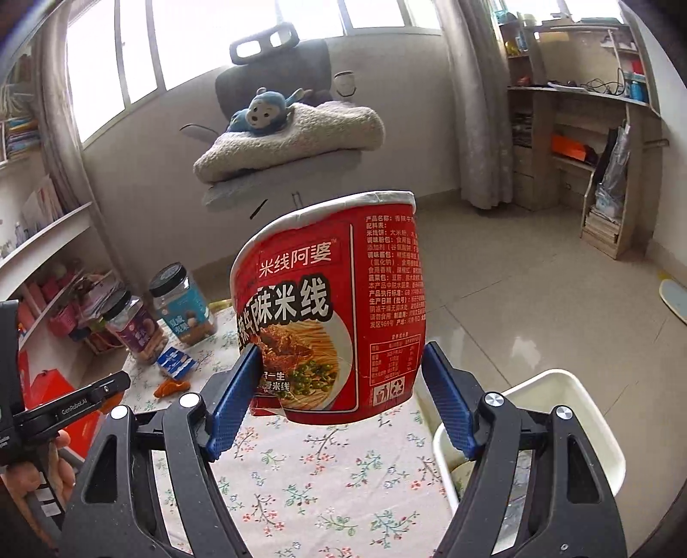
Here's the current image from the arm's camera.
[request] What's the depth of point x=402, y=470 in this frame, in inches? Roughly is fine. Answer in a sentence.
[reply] In this image, the depth of point x=402, y=470 is roughly 9 in.
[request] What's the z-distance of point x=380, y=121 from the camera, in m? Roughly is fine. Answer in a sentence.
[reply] Along the camera's viewing axis, point x=380, y=121 is 0.59 m out.
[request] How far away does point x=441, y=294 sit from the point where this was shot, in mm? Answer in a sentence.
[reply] Point x=441, y=294 sits 855 mm from the camera.
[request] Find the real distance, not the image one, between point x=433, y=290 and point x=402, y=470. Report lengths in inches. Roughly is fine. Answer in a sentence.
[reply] A straight line from point x=433, y=290 to point x=402, y=470 would be 28 in long.
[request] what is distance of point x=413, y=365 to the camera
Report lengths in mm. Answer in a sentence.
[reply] From the viewpoint of this photo, point x=413, y=365 is 100 mm away.
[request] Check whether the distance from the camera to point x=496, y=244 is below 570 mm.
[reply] no
